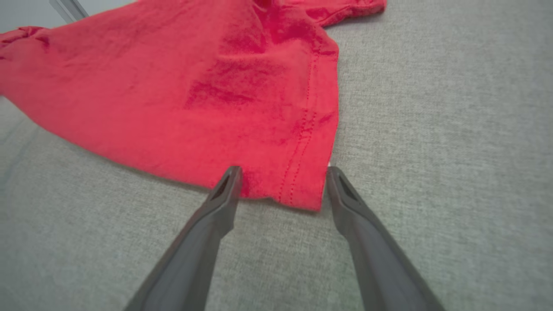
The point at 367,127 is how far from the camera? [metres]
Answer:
Approximately 0.117m.
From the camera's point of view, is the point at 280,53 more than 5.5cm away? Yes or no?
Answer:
Yes.
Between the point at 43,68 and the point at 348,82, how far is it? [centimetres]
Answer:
Approximately 23.6cm.
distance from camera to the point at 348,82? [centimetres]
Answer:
Approximately 13.9cm.
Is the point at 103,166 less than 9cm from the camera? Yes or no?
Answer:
No.
